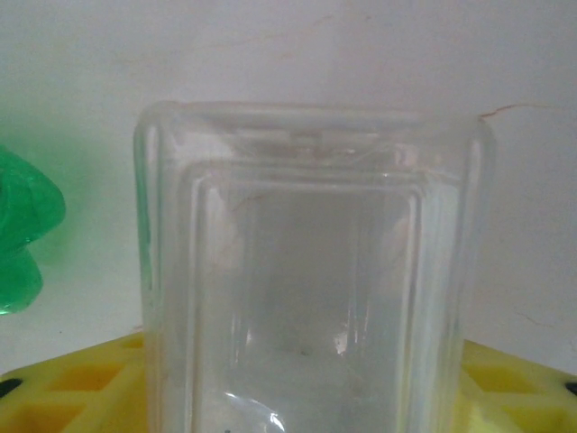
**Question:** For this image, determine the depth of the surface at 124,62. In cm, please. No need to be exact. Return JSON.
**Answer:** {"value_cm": 11}

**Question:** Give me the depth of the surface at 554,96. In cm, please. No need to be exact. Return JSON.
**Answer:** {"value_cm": 10}

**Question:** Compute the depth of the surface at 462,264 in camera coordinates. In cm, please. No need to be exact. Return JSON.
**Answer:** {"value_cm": 11}

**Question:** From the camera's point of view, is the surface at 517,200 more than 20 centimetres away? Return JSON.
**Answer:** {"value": false}

